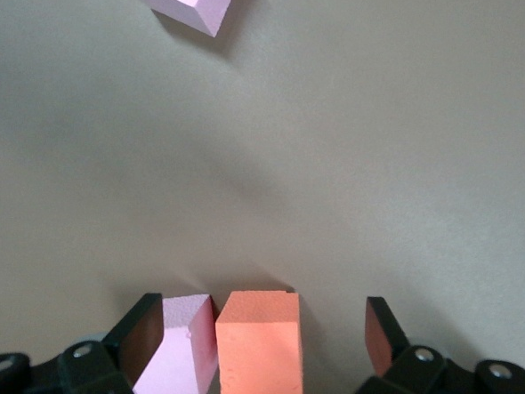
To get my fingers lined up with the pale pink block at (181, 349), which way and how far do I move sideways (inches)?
2.6 inches to the left
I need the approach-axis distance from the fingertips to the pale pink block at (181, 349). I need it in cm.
7.9 centimetres
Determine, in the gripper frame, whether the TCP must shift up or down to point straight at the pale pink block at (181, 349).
down
